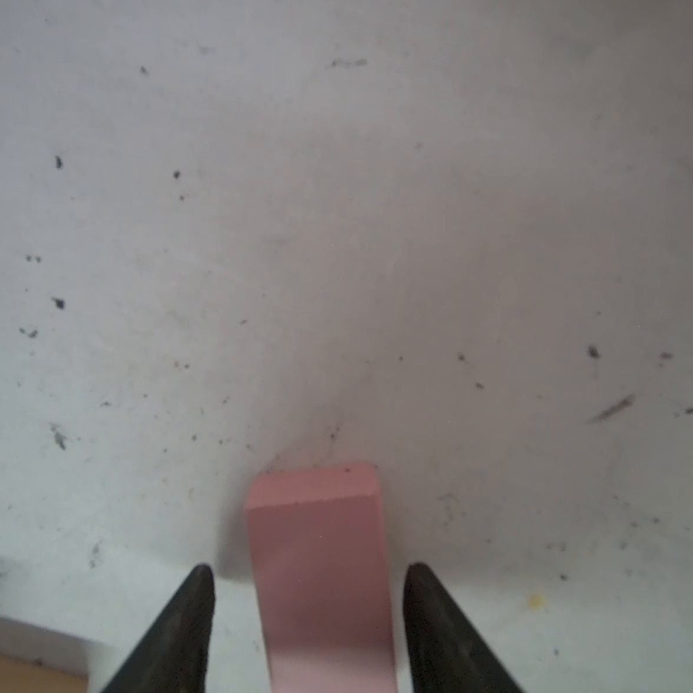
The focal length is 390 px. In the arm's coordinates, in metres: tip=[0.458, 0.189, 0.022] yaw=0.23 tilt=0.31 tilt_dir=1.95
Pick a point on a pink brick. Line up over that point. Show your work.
Pink brick: pixel (321, 569)
Going straight down, the gripper lands at: (304, 588)
Gap right in the image: about 0.003 m
Gap up in the image: about 0.010 m
Image right, in the arm's axes = (cos(yaw), sin(yaw)) = (cos(0.23), sin(0.23)) = (0.974, 0.228)
Image up, in the arm's axes = (-sin(yaw), cos(yaw)) = (-0.228, 0.974)
Move = gap right * image right + gap up * image up = 0.003 * (0.974, 0.228) + 0.010 * (-0.228, 0.974) = (0.001, 0.010) m
Goal = tip + move = (0.458, 0.189) + (0.001, 0.010) = (0.459, 0.199) m
Length of the move = sqrt(0.001^2 + 0.010^2) = 0.010 m
Lined up to begin with (within 0.02 m)? 0.010 < 0.02, so yes
